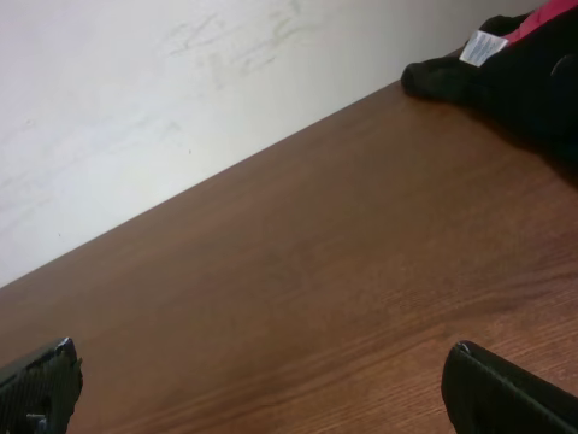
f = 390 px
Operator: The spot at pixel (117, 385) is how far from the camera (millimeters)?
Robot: 343 mm
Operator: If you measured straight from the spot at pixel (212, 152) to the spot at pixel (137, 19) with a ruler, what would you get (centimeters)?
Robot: 20.6 cm
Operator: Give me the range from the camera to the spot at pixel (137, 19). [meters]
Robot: 0.492 m
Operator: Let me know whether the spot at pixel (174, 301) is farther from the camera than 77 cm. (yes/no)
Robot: No
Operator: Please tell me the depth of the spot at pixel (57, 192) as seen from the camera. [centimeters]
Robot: 58.6 cm
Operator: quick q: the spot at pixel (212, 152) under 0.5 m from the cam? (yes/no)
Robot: No
